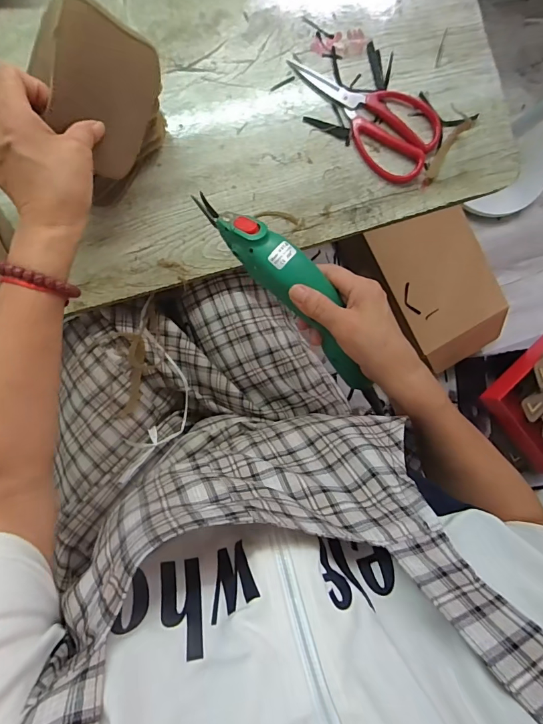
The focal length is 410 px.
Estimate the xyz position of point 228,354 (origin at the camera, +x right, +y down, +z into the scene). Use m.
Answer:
(-0.051, -0.008, 0.481)

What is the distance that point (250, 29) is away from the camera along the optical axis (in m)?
0.47

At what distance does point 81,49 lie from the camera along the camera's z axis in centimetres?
32.3

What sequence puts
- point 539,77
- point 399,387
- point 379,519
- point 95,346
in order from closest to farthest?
point 379,519
point 399,387
point 95,346
point 539,77

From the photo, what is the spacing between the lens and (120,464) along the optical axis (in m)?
0.46

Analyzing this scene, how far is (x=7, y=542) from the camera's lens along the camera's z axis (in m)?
0.25

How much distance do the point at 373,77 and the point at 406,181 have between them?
0.13m

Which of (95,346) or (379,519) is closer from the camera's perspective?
(379,519)

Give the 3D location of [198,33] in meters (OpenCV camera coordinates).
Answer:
(-0.082, -0.369, 0.461)

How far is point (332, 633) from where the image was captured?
0.658 feet

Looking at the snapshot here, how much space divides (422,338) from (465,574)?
79.2 cm

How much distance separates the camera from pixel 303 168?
47.5cm

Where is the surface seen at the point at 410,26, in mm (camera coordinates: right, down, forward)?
(170, -409, 500)

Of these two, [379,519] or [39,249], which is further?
[39,249]

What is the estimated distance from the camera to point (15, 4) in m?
0.43

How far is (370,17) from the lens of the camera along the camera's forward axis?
19.44 inches

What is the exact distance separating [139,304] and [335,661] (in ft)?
1.34

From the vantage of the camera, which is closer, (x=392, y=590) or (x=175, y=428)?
(x=392, y=590)

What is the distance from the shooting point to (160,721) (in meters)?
0.17

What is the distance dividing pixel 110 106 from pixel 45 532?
1.158 ft

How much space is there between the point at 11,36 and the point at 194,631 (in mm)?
579

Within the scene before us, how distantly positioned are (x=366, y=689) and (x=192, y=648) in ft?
0.28

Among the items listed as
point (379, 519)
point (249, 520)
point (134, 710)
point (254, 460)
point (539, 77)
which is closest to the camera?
point (134, 710)
